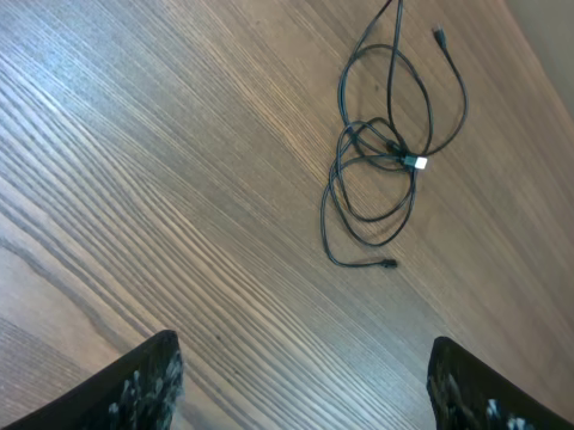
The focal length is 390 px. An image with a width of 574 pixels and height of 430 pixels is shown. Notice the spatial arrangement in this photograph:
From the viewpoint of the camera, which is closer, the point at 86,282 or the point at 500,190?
the point at 86,282

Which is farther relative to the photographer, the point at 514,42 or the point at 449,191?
the point at 514,42

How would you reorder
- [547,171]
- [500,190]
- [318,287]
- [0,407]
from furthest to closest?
[547,171] > [500,190] > [318,287] > [0,407]

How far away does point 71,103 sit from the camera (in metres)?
0.329

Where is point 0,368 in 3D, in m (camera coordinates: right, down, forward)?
(-0.226, 0.122, 0.318)

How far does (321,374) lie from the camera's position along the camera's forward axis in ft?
1.382

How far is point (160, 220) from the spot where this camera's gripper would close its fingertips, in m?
0.289

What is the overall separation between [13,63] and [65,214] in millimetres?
123

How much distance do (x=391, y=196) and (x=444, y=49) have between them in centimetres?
20.1

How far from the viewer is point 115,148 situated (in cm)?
34.2

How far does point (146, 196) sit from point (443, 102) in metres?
0.365

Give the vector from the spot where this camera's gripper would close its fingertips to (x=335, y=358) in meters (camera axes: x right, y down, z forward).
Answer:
(0.049, 0.126, 0.332)

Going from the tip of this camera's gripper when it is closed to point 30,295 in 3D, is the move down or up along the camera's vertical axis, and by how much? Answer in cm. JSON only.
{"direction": "down", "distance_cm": 3.1}

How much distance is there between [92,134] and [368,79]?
288mm

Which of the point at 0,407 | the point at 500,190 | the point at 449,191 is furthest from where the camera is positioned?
the point at 500,190

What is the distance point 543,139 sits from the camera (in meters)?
0.546

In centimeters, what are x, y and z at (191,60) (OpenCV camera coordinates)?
(-8.7, -14.3, 36.3)

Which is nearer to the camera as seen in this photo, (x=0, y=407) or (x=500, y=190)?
(x=0, y=407)

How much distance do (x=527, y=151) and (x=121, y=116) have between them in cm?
52.6

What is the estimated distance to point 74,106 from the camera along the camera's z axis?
12.99 inches

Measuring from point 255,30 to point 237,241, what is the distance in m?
0.209

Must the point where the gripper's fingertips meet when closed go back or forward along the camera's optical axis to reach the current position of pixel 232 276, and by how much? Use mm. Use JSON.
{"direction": "forward", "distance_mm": 287}

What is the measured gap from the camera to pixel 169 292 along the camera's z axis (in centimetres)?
36.2

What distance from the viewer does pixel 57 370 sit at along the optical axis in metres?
0.332

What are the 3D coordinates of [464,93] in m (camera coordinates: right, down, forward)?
(0.230, -0.157, 0.486)

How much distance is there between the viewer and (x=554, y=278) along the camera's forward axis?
0.564 meters

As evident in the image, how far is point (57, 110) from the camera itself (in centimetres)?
32.6
